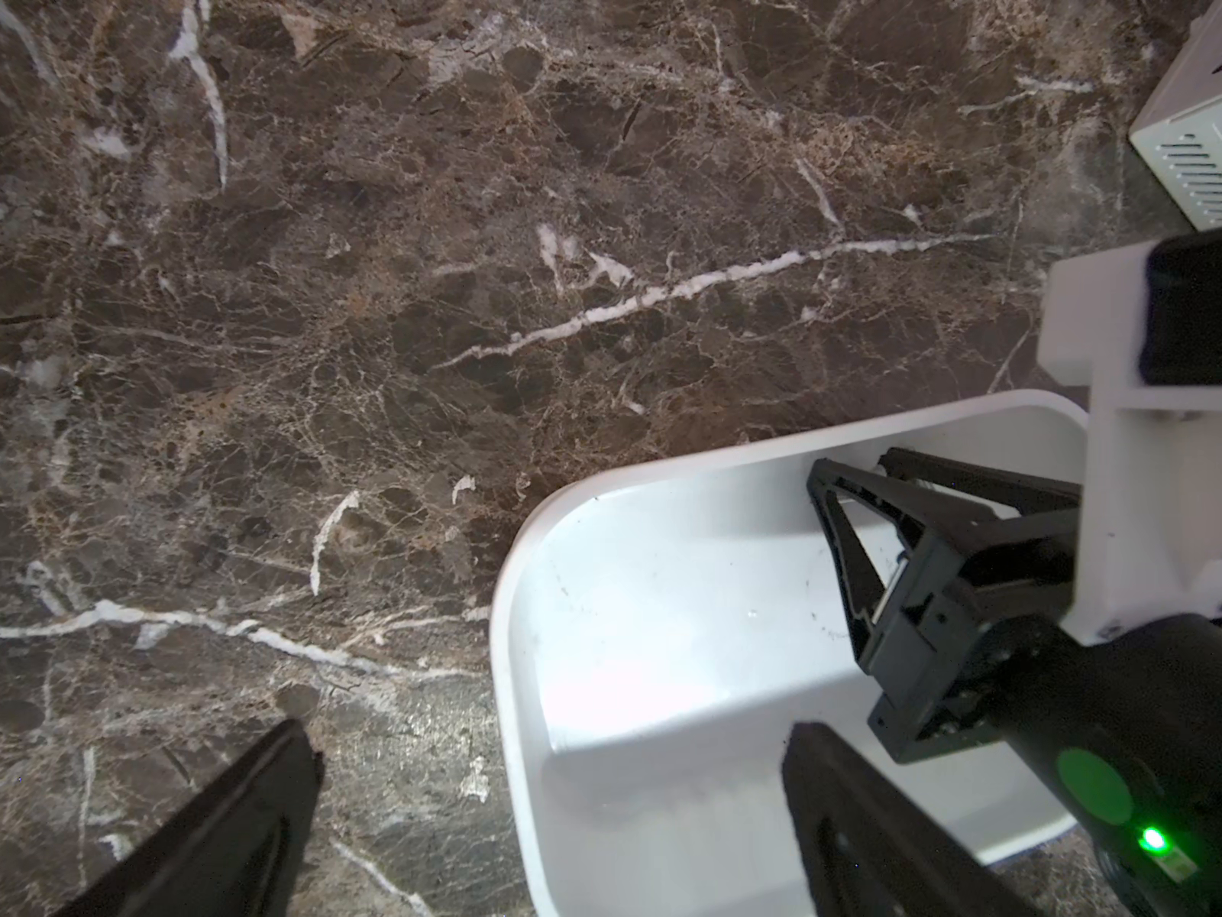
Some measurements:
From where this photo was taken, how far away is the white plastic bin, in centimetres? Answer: The camera is 23.2 cm from the white plastic bin.
